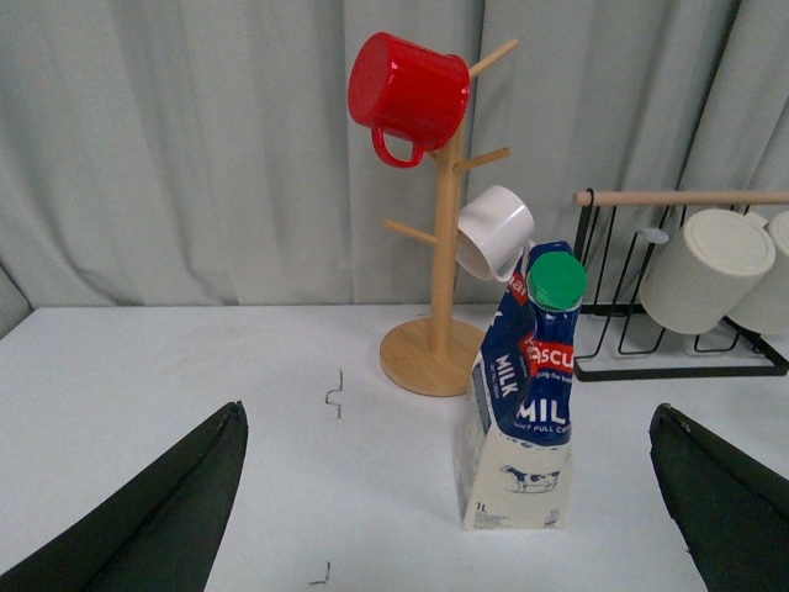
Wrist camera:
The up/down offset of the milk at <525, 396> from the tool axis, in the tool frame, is 11.1cm down.
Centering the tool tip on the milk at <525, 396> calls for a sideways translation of 6.4cm to the right.
